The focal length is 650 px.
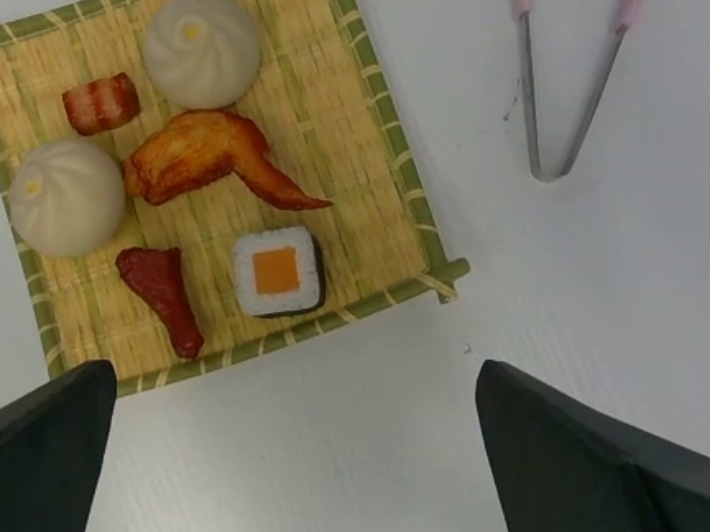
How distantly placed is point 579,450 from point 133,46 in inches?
12.70

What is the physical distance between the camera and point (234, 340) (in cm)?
32.5

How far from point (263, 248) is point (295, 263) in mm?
17

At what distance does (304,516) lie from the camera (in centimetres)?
32.3

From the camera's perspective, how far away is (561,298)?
33.3cm

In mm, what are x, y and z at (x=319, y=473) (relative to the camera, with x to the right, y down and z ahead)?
(-18, 107, 326)

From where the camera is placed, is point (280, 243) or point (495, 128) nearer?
point (280, 243)

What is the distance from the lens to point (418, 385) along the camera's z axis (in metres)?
0.330

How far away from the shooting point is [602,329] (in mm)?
331

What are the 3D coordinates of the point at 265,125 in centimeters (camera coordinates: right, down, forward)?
(-4.8, -7.4, 33.9)

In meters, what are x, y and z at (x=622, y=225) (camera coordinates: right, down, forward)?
(0.134, -0.020, 0.337)

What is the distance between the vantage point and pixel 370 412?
328mm

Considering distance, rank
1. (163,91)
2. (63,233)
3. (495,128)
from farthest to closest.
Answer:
(495,128) → (163,91) → (63,233)

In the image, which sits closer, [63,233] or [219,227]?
[63,233]

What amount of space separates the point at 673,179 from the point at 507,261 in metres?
0.092

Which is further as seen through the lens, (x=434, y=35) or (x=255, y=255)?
(x=434, y=35)

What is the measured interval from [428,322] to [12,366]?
0.224 meters

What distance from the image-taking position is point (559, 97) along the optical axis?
34.4cm

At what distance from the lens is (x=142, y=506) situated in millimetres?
324

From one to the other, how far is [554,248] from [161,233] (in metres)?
0.203

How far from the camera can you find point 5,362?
332mm

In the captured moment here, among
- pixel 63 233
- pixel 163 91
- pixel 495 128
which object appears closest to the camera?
pixel 63 233

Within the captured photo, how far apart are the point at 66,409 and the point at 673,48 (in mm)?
343
